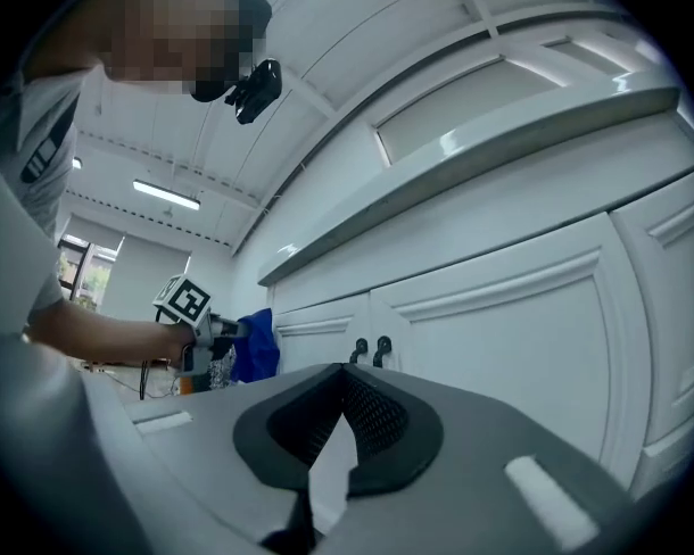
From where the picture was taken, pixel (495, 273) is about 13.3 cm away.
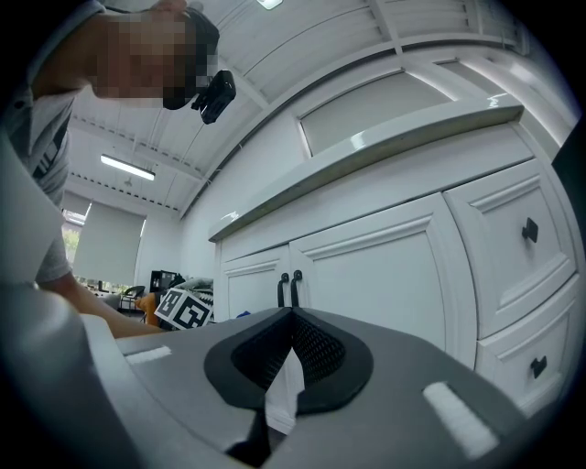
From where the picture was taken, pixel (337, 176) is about 24.9 cm away.
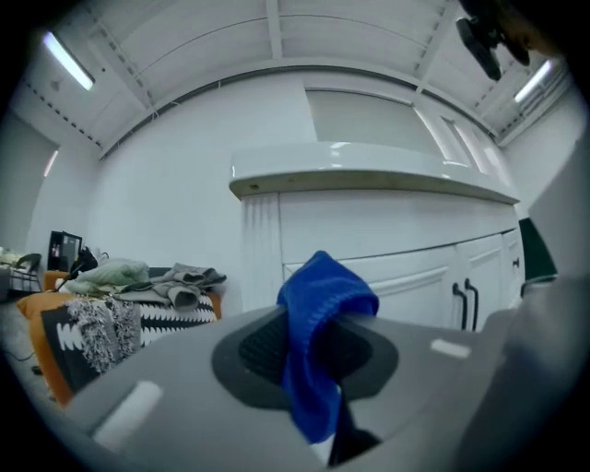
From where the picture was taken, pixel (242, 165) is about 14.4 cm away.
